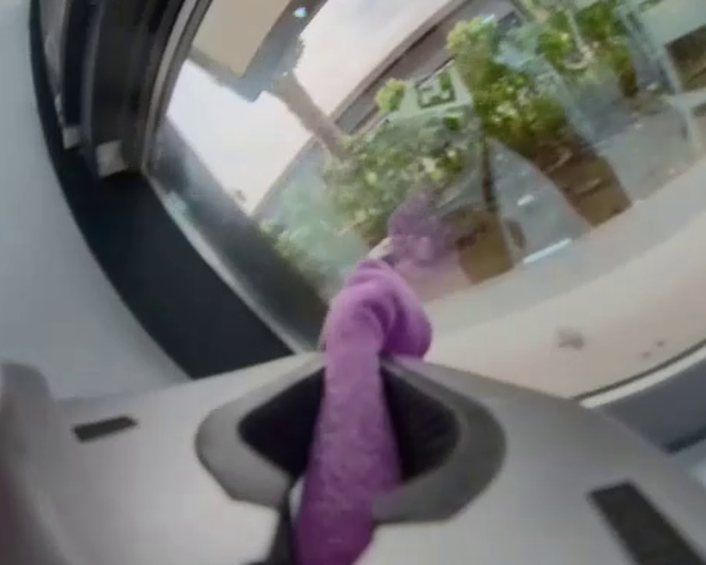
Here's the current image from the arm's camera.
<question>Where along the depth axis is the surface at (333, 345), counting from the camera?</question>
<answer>~10 cm</answer>
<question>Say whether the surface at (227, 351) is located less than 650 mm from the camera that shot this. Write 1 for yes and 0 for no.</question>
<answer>1</answer>
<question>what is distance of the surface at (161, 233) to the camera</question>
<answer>~25 cm</answer>
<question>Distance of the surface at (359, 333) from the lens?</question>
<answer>~10 cm</answer>
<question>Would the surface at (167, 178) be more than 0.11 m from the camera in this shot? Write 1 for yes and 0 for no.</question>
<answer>1</answer>
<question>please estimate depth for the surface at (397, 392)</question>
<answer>~9 cm</answer>
